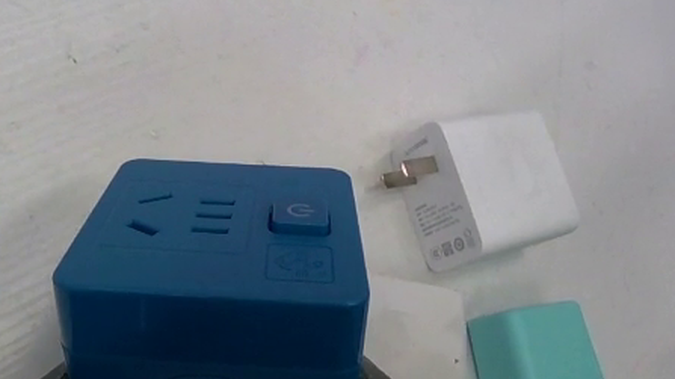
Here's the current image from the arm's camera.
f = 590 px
Trimming the picture from its right side, which would disappear sooner: the white charger or the blue socket cube at (210, 280)?
A: the white charger
B: the blue socket cube
Answer: A
Which way, left or right, should you tell someone standing in front of the camera and facing it to turn so the white charger is straight ahead?
A: left
B: right
Answer: A
Does moving the teal plug a short way to the right in the image take it farther from the blue socket cube at (210, 280)?
A: no
B: yes
Answer: B
Going from the top of the image toward the bottom, which do you get to later: the white charger or the blue socket cube at (210, 280)?
A: the white charger
B: the blue socket cube
Answer: B
Scanning the photo bottom row first and moving up, which gets encountered later, the blue socket cube at (210, 280) or the teal plug?
A: the teal plug
B: the blue socket cube
Answer: B
If a horizontal line sweeps up the photo from its bottom edge, which would it touch first, the teal plug or the white charger?
A: the white charger
B: the teal plug
Answer: B
